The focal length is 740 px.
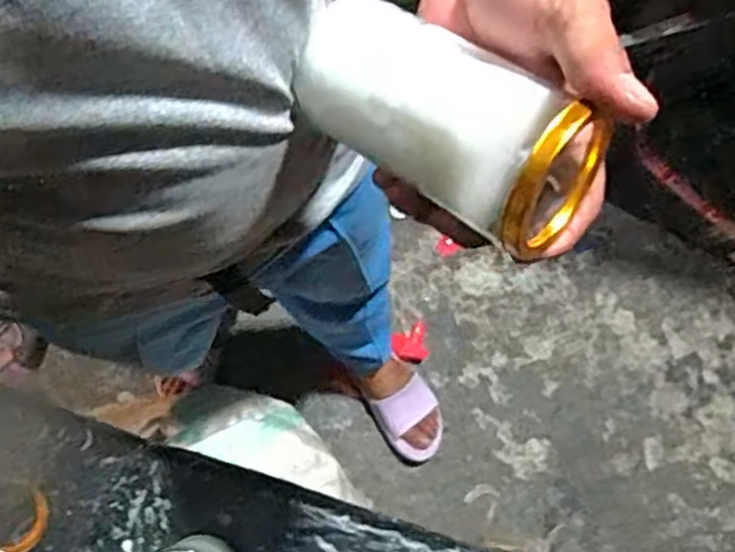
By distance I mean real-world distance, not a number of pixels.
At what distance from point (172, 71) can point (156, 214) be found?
8.0cm

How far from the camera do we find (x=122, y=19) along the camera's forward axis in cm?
25.1

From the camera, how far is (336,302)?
0.962 meters

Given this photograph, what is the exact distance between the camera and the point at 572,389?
1.374m

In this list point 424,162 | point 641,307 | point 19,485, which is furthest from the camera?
point 641,307

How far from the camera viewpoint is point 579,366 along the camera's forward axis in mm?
1389

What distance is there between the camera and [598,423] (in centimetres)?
135.6

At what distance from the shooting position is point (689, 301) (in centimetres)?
145.1

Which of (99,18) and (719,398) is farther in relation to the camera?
(719,398)

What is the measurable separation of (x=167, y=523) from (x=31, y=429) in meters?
0.148

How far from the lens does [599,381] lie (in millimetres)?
1384

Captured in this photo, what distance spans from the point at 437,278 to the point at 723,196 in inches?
19.57

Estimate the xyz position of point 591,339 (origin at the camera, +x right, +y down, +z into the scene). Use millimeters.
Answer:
(405, 116, 1400)

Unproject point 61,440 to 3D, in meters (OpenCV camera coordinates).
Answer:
(-0.269, 0.145, 0.629)

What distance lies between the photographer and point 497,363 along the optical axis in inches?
53.99

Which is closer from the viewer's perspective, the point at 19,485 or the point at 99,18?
the point at 99,18

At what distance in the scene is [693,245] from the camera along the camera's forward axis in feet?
4.893

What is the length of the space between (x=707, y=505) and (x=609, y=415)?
21.9cm

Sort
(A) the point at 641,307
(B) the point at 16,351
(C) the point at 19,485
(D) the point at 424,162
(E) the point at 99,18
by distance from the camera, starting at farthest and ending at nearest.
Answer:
(A) the point at 641,307 > (B) the point at 16,351 > (C) the point at 19,485 > (D) the point at 424,162 > (E) the point at 99,18

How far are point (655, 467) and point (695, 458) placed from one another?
0.072m

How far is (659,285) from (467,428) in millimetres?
442

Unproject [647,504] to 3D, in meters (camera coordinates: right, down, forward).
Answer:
(0.485, 0.399, 1.336)

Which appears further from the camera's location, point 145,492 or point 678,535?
point 678,535
